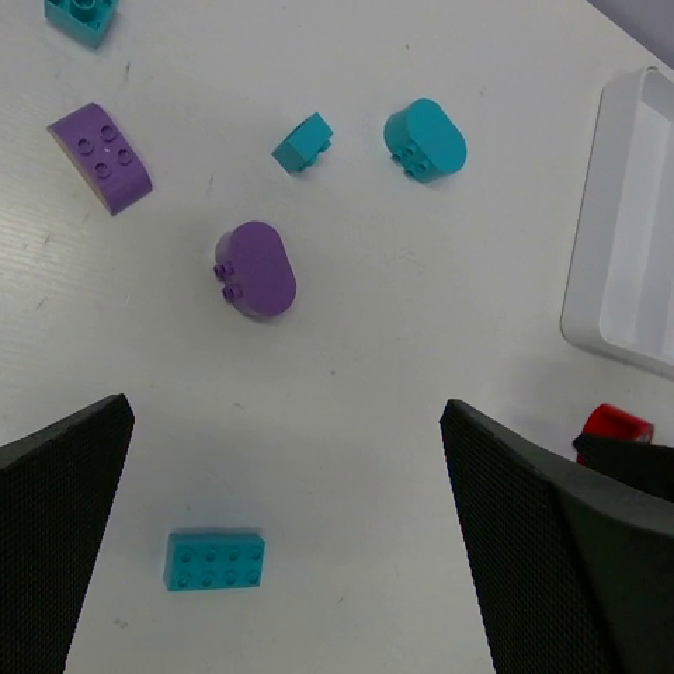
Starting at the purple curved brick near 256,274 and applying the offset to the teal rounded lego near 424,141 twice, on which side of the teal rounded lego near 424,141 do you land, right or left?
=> right
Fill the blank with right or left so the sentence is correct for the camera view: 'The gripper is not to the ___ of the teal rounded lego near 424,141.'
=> right
